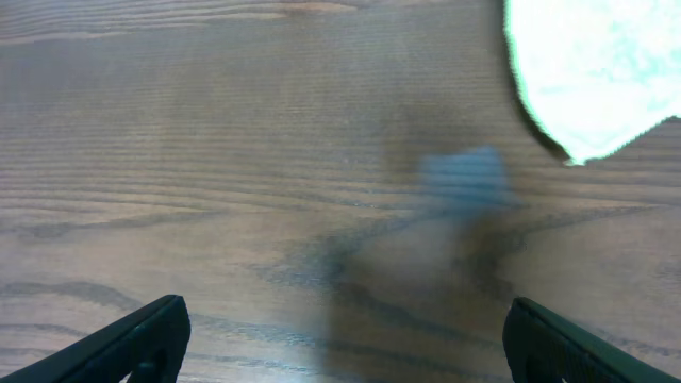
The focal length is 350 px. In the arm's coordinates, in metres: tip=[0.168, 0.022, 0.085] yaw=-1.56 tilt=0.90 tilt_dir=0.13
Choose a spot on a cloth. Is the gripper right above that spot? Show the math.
Cloth: pixel (594, 48)
Spot straight below the gripper: (368, 333)
Offset right in the picture: about 0.160 m
Offset up in the picture: about 0.179 m
Picture right, in the arm's axes = (cos(yaw), sin(yaw)) = (cos(-1.56), sin(-1.56)) = (0.011, -1.000)
Picture up, in the arm's axes = (-sin(yaw), cos(yaw)) = (1.000, 0.011)
Move = offset right * picture right + offset up * picture up = 0.160 * (0.011, -1.000) + 0.179 * (1.000, 0.011) = (0.181, -0.158) m
Target = tip + move = (0.168, 0.022) + (0.181, -0.158) = (0.349, -0.136) m
Length of the move = sqrt(0.181^2 + (-0.158)^2) = 0.240 m
Lined up (within 0.02 m)? 0.240 >= 0.02, so no
